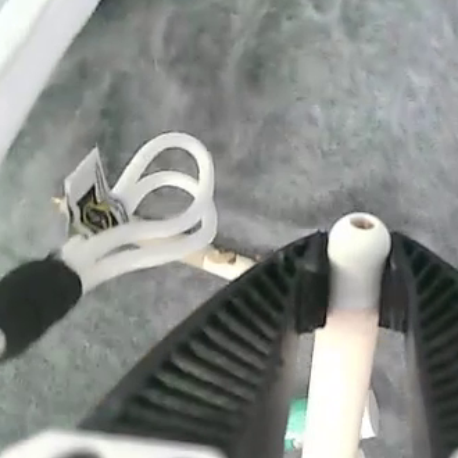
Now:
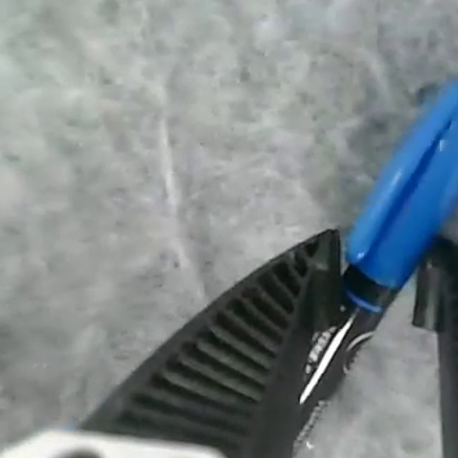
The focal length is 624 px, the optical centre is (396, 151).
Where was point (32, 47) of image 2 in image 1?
out of view
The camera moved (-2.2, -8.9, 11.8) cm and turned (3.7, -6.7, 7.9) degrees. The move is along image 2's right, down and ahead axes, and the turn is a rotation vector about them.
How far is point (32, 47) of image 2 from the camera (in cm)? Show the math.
In image 1: out of view, so can't triangulate
Estimated depth ~ 12.5 cm
